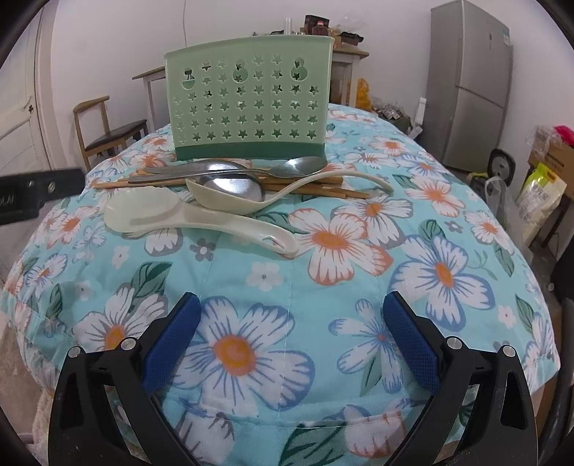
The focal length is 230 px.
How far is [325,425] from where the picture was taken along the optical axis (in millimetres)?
61

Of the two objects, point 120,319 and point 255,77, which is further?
point 255,77

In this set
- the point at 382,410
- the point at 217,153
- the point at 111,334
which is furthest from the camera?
the point at 217,153

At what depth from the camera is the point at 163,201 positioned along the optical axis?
17.4 cm

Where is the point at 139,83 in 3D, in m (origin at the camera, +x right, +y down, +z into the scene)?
(-1.272, -1.283, 1.300)

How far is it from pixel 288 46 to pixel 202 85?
0.100 m

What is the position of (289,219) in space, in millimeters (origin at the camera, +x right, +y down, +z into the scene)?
(1, -10, 159)

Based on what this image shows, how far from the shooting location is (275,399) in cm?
7.0

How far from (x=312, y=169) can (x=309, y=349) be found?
140 mm

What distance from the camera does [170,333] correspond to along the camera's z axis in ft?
0.244

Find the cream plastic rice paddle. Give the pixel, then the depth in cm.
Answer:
(199,221), 15.0 cm

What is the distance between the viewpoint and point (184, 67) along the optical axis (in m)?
0.179

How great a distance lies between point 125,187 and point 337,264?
229 mm

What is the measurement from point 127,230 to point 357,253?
170 mm

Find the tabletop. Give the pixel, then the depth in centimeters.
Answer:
(360,250), 13.4 centimeters

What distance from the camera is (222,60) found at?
0.583ft

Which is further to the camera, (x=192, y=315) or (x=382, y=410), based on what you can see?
(x=192, y=315)

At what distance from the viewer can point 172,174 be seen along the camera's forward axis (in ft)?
0.671

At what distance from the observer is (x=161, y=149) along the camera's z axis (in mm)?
275

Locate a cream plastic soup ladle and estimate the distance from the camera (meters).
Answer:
(251,202), 0.153 meters
